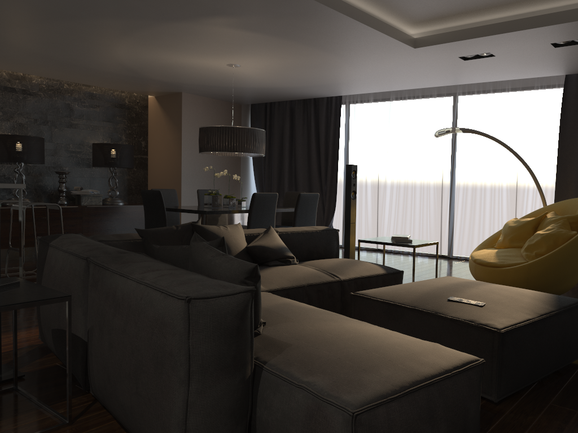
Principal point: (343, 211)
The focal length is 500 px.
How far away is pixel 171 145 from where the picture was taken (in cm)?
815

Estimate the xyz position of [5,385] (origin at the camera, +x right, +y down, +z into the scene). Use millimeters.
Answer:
(-1710, 882, 2509)

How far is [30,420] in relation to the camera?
2152 mm

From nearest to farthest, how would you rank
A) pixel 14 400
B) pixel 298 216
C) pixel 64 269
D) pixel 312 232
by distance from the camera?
pixel 14 400, pixel 64 269, pixel 312 232, pixel 298 216

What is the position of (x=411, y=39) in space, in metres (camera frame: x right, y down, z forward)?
(0.69, -1.76, 5.09)

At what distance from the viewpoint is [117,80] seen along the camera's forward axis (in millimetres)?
7139

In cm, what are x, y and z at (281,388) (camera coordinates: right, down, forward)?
(-21, 62, 172)

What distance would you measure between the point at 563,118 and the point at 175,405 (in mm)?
6003

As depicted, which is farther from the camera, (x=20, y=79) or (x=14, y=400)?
(x=20, y=79)

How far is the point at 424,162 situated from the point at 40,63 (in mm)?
5357

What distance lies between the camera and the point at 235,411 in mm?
1723

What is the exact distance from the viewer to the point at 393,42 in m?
4.94

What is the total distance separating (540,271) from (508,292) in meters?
1.45

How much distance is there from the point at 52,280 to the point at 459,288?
2.33m

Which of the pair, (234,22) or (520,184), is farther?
(520,184)

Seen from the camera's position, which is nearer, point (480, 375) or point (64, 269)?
point (480, 375)

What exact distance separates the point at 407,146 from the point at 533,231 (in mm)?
3185

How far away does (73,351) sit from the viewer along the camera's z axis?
97.8 inches

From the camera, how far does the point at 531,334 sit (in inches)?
101

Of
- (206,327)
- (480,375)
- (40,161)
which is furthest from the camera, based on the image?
(40,161)

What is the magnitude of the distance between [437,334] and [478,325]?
0.82ft

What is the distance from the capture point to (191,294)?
5.39 feet

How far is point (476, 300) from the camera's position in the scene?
110 inches
